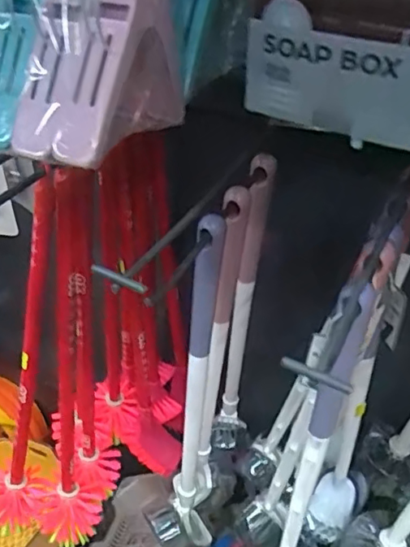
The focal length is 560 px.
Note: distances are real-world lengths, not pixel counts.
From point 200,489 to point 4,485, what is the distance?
0.892 ft

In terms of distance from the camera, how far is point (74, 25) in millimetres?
269

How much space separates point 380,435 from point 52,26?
0.69 m

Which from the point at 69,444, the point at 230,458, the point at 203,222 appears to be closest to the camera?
the point at 203,222

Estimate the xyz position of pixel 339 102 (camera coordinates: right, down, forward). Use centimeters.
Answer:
(5.8, -7.5, 27.2)

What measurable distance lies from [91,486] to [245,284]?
0.34 meters

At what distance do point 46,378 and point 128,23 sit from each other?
1022mm

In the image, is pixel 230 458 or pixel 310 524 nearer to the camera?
pixel 310 524

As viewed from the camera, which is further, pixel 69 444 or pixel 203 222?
pixel 69 444

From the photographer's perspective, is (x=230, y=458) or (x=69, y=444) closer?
(x=69, y=444)

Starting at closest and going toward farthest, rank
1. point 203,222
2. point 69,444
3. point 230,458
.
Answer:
point 203,222 → point 69,444 → point 230,458

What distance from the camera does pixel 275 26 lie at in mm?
265

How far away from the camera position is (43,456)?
1.00 m

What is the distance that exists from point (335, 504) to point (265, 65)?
0.64 meters

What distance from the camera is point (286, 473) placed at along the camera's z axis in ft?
2.15

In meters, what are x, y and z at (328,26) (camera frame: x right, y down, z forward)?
(0.048, -0.100, 0.253)

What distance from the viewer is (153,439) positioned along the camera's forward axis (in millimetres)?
854

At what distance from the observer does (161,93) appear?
0.30m

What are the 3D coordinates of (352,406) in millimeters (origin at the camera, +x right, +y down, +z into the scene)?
(153, 144, 613)

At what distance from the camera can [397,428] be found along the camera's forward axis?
0.77m

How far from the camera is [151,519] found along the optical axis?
0.73 meters

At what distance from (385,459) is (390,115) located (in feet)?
2.06

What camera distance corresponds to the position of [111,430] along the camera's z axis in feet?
2.70
